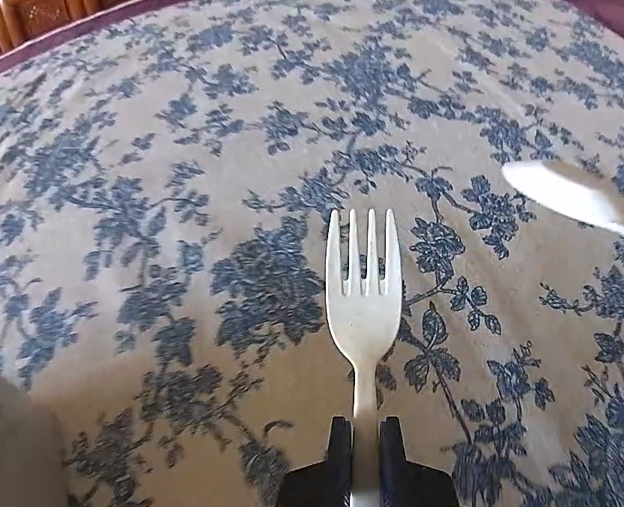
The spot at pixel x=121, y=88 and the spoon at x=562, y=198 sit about 13.7 inches from each other.
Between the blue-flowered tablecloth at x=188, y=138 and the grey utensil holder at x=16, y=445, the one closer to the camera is the grey utensil holder.
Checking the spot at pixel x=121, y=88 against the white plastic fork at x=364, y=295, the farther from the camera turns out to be the spot at pixel x=121, y=88.
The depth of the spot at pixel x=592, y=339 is 6.6 inches.
